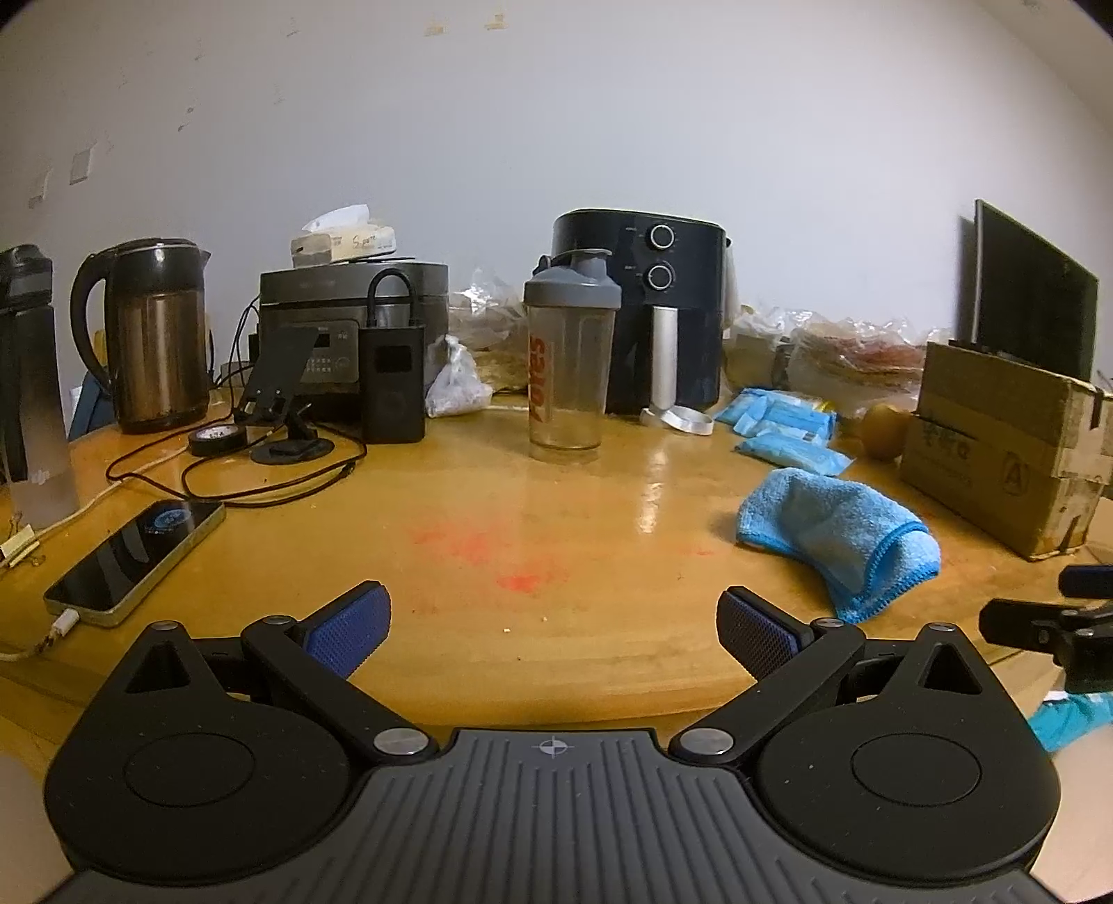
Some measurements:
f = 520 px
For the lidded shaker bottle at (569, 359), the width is eight centimetres.
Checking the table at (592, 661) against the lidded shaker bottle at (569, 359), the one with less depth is the table.
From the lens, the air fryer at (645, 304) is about sixty-seven centimetres away.
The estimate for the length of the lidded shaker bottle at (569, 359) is twenty centimetres.
